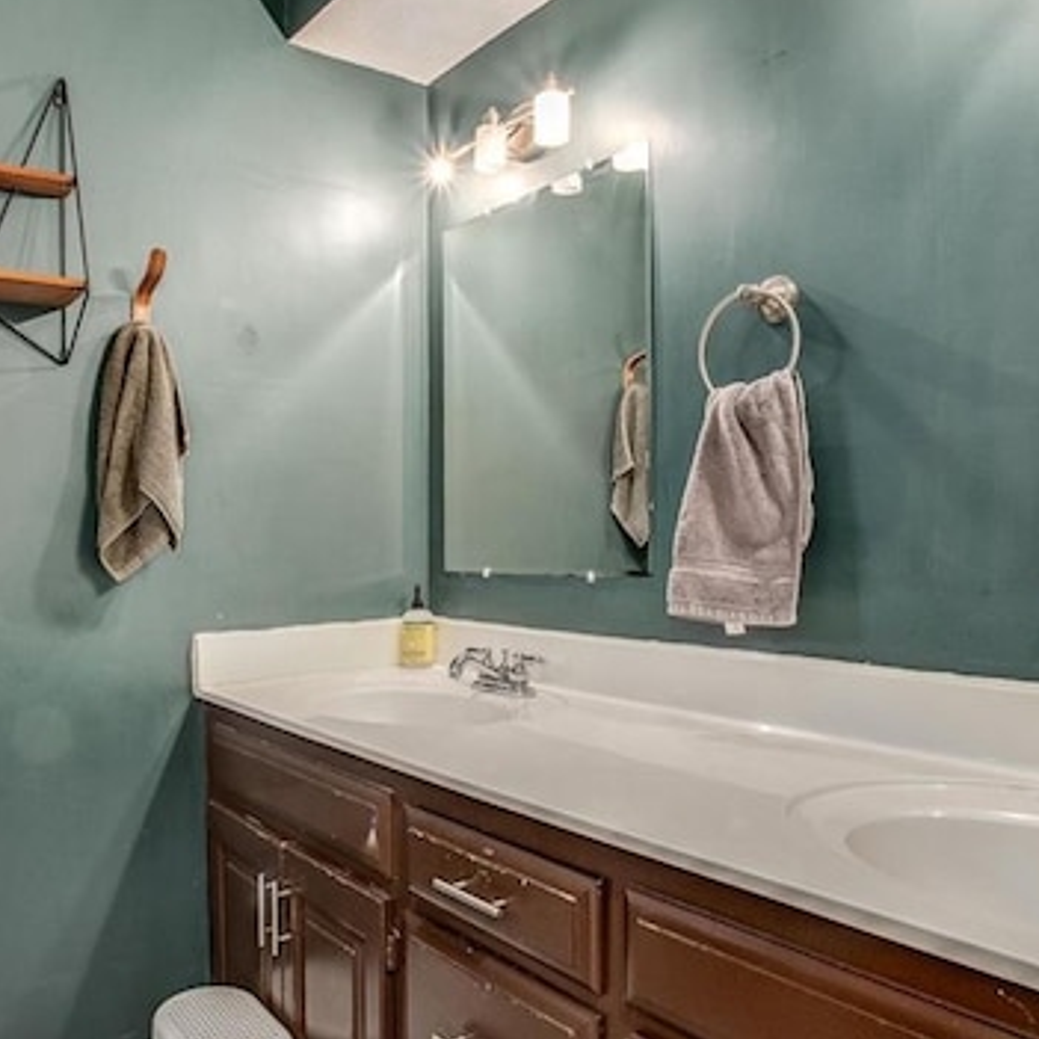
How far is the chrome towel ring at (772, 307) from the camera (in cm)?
153.5
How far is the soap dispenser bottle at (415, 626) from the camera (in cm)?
226.2
